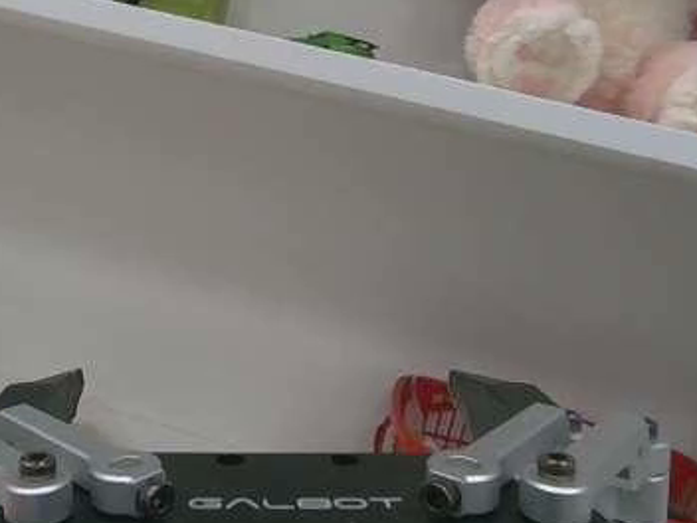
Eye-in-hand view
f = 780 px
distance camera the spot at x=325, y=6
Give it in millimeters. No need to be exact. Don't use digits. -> Six hundred fifty-five millimetres
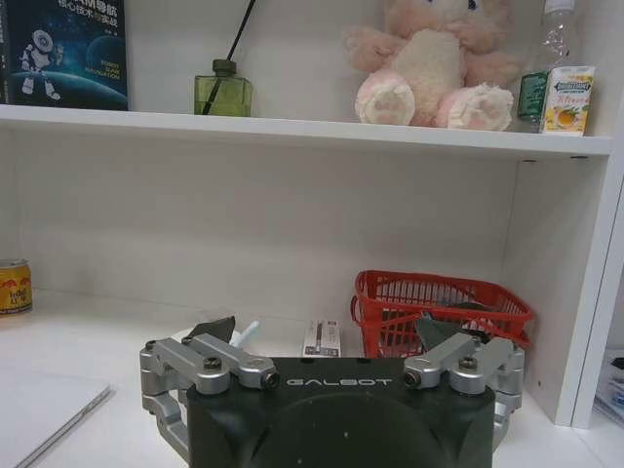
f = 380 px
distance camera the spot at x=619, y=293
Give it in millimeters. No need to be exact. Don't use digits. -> Six hundred fifty-six millimetres
